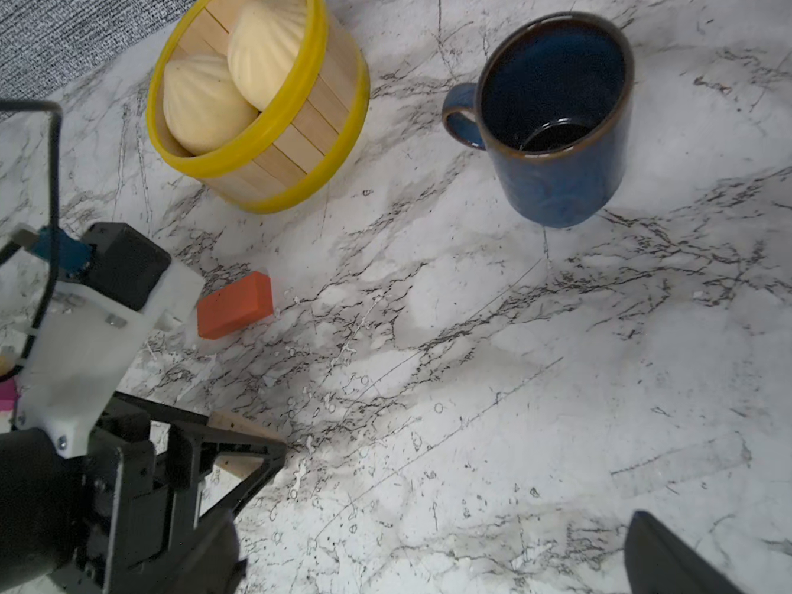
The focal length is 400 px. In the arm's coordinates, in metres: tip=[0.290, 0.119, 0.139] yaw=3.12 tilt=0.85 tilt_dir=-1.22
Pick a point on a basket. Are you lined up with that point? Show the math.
Basket: at (289, 152)
Where the gripper would land, going straight down: (522, 486)
Gap right in the image ≈ -0.137 m
Gap up in the image ≈ 0.202 m
Image right, in the arm's axes = (cos(yaw), sin(yaw)) = (cos(3.12), sin(3.12)) = (-1.000, 0.022)
Image up, in the arm's axes = (-sin(yaw), cos(yaw)) = (-0.022, -1.000)
Move = gap right * image right + gap up * image up = -0.137 * (-1.000, 0.022) + 0.202 * (-0.022, -1.000) = (0.133, -0.205) m
Goal = tip + move = (0.290, 0.119) + (0.133, -0.205) = (0.423, -0.086) m
Length of the move = sqrt(0.133^2 + (-0.205)^2) = 0.244 m
Lined up (within 0.02 m)? 0.244 >= 0.02, so no
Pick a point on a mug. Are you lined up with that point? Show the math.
Mug: at (545, 107)
Where the gripper would land, going straight down: (522, 486)
Gap right in the image ≈ 0.033 m
Gap up in the image ≈ 0.177 m
Image right, in the arm's axes = (cos(yaw), sin(yaw)) = (cos(3.12), sin(3.12)) = (-1.000, 0.022)
Image up, in the arm's axes = (-sin(yaw), cos(yaw)) = (-0.022, -1.000)
Move = gap right * image right + gap up * image up = 0.033 * (-1.000, 0.022) + 0.177 * (-0.022, -1.000) = (-0.037, -0.176) m
Goal = tip + move = (0.290, 0.119) + (-0.037, -0.176) = (0.253, -0.057) m
Length of the move = sqrt((-0.037)^2 + (-0.176)^2) = 0.180 m
Lined up (within 0.02 m)? 0.180 >= 0.02, so no
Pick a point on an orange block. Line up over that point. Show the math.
Orange block: at (238, 304)
Where the gripper would land, going straight down: (522, 486)
Gap right in the image ≈ -0.197 m
Gap up in the image ≈ 0.114 m
Image right, in the arm's axes = (cos(yaw), sin(yaw)) = (cos(3.12), sin(3.12)) = (-1.000, 0.022)
Image up, in the arm's axes = (-sin(yaw), cos(yaw)) = (-0.022, -1.000)
Move = gap right * image right + gap up * image up = -0.197 * (-1.000, 0.022) + 0.114 * (-0.022, -1.000) = (0.194, -0.118) m
Goal = tip + move = (0.290, 0.119) + (0.194, -0.118) = (0.484, 0.001) m
Length of the move = sqrt(0.194^2 + (-0.118)^2) = 0.227 m
Lined up already (within 0.02 m)? 0.227 >= 0.02, so no
